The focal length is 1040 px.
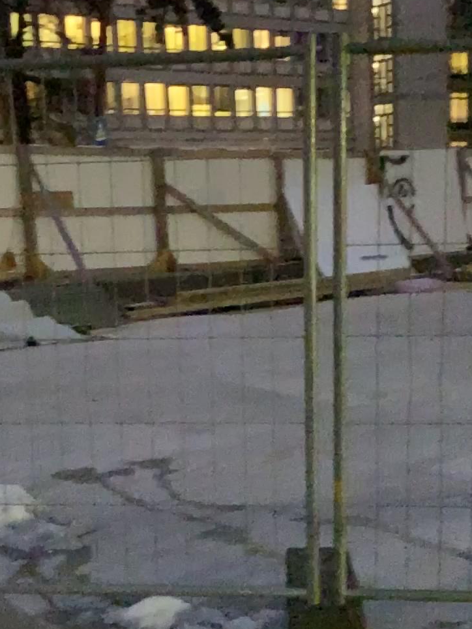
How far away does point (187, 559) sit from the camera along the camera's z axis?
4141mm

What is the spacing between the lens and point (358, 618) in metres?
3.53

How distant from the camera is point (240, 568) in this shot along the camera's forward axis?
4.05 metres

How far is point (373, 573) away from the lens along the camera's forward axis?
13.3 feet
